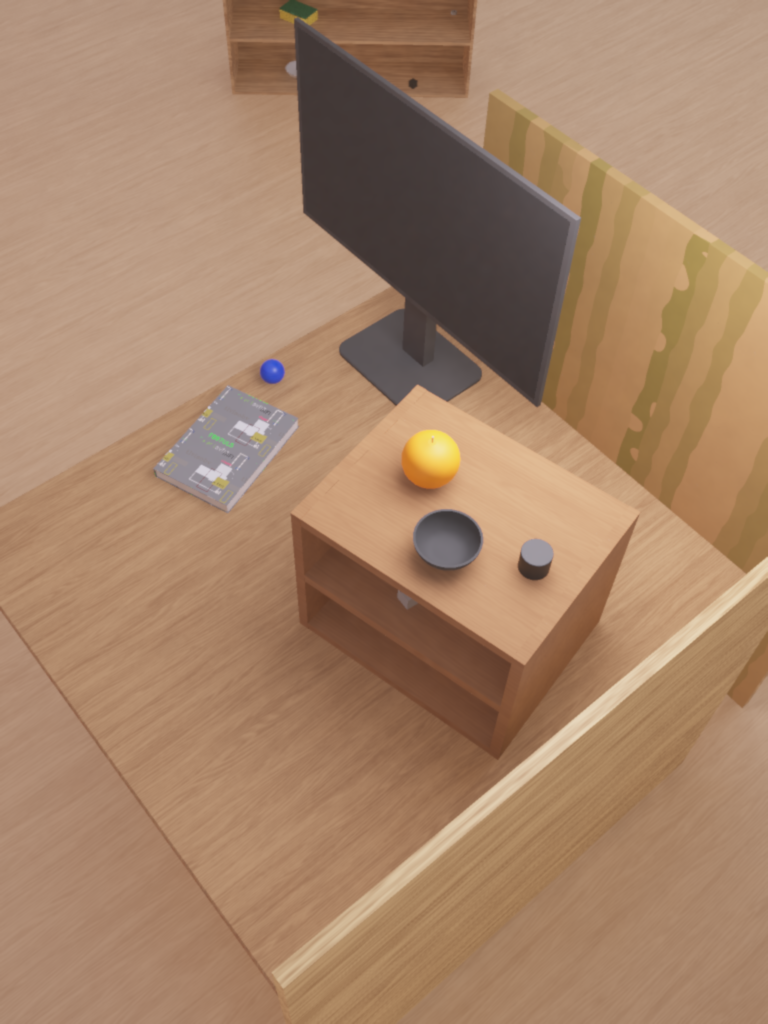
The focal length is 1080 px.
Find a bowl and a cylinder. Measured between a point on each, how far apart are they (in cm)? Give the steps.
Bowl: pixel (447, 539), depth ≈ 133.6 cm
Cylinder: pixel (535, 559), depth ≈ 128.6 cm
Difference in the image plane ≈ 10.5 cm
Depth difference = 133.6 − 128.6 = 5.0 cm
Distance = √(difference in the image plane² + depth difference²) = √(10.5² + 5.0²) = 11.6 cm
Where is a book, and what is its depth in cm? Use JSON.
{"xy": [226, 448], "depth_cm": 174.7}
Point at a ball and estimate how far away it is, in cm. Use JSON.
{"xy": [272, 371], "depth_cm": 182.6}
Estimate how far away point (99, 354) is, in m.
2.755
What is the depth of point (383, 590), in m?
1.451
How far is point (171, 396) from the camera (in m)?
2.679
